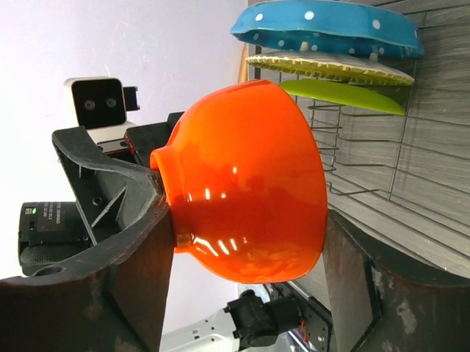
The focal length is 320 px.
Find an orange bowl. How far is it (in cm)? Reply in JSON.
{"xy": [238, 163], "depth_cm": 12.6}
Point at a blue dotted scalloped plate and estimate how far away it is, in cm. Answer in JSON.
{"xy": [335, 27], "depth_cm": 24.4}
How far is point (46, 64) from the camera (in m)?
0.624
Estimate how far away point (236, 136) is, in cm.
12.8
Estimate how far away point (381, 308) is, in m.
0.077
